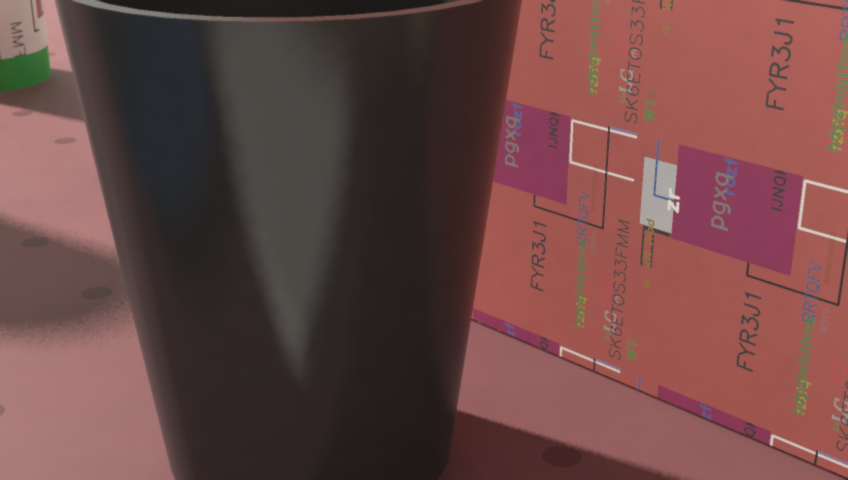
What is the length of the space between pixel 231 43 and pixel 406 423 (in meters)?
0.088

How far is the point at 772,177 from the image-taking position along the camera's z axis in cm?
25.7

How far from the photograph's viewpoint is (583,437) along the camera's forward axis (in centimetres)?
28.1

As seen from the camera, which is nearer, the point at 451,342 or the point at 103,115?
the point at 103,115

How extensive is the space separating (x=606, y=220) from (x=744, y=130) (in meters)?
0.046

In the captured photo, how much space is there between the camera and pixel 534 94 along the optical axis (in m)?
0.298

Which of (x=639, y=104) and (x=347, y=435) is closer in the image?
(x=347, y=435)

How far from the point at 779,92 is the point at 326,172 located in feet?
0.333

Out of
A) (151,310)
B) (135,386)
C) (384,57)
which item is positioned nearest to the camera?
(384,57)

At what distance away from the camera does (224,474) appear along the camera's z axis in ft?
0.804

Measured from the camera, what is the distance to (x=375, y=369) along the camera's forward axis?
0.233 meters

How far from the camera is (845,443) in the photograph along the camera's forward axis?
26.2 centimetres

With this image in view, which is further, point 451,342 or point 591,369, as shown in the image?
point 591,369

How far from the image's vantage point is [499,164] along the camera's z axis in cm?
31.3

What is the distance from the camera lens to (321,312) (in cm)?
22.2

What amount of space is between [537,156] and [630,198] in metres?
0.029

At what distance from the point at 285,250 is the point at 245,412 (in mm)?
38

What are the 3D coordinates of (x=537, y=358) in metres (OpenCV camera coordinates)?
(0.030, 0.031, 0.317)

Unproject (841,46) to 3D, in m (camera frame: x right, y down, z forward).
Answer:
(0.082, -0.038, 0.238)

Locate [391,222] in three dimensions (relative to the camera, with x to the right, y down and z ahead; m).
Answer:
(-0.006, -0.003, 0.218)

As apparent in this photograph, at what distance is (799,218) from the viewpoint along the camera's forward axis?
25.5 cm

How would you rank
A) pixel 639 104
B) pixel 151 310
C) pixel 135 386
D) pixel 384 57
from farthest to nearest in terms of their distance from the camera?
pixel 135 386 > pixel 639 104 > pixel 151 310 > pixel 384 57

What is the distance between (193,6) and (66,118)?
0.878 ft
